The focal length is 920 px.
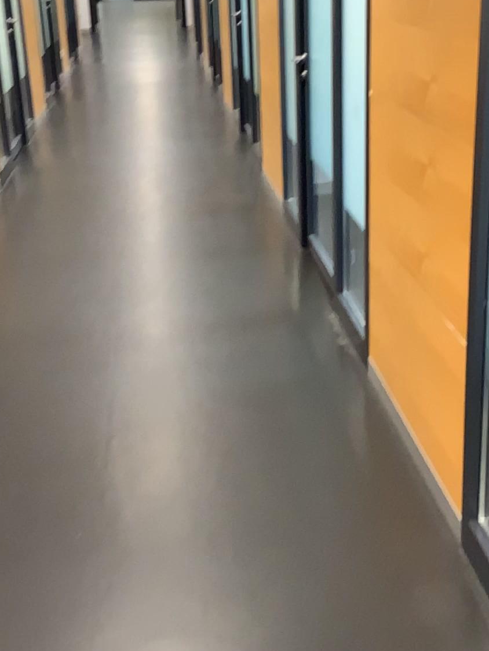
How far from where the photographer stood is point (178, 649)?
222cm

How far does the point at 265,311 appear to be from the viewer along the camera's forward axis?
407cm

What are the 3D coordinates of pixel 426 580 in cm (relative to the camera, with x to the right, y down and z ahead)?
(47, 65, 242)

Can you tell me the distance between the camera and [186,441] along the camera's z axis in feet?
10.1

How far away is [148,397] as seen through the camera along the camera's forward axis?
3.40m

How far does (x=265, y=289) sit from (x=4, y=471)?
169 centimetres

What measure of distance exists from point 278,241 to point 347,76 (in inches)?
56.0

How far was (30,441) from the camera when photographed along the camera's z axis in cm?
315

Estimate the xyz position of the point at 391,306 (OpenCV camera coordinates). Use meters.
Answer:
(0.47, -0.06, 2.92)

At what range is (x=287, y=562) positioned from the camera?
2.49 metres

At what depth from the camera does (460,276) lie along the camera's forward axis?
2.33 m

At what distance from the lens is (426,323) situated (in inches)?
105

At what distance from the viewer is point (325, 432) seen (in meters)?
3.11

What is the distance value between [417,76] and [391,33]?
144 mm

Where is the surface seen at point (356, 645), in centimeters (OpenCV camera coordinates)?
(26, 73, 221)

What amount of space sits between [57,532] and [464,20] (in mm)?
1773

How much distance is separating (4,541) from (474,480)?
50.7 inches
